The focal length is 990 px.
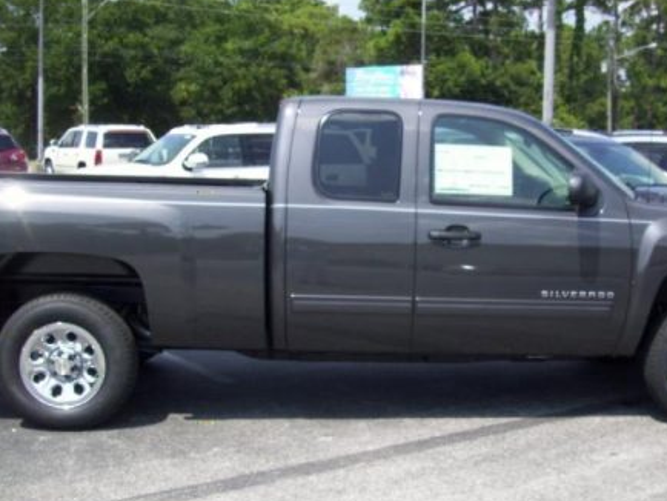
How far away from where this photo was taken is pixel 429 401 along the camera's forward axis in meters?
6.41

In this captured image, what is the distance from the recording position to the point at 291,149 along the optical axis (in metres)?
5.74

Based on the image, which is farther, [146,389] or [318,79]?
[318,79]

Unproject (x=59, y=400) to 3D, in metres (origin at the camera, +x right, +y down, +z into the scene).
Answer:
(-1.56, 0.85, 5.74)

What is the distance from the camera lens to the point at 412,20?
172 ft

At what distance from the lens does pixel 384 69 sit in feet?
133

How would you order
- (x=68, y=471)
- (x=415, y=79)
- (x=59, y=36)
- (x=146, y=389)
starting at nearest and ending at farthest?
(x=68, y=471), (x=146, y=389), (x=415, y=79), (x=59, y=36)

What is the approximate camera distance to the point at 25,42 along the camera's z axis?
2127 inches

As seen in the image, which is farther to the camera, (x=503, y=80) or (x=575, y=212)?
(x=503, y=80)

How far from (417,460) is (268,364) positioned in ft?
7.95

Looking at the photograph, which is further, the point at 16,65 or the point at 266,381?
the point at 16,65

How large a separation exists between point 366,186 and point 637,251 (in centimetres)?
160

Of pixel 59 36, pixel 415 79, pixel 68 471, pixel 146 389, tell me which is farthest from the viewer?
pixel 59 36

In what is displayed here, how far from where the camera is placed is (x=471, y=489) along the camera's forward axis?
476 cm

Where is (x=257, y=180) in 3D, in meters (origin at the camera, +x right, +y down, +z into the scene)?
(-0.49, -0.45, 6.44)

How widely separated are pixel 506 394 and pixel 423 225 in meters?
1.64

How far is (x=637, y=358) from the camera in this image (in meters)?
6.11

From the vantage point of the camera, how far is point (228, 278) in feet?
18.4

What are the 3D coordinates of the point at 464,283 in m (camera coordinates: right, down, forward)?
(0.75, 0.19, 5.61)

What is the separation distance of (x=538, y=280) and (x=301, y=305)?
1357mm

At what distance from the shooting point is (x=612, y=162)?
413 inches

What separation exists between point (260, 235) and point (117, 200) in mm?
826

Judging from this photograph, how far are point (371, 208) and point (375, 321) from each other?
0.65 m
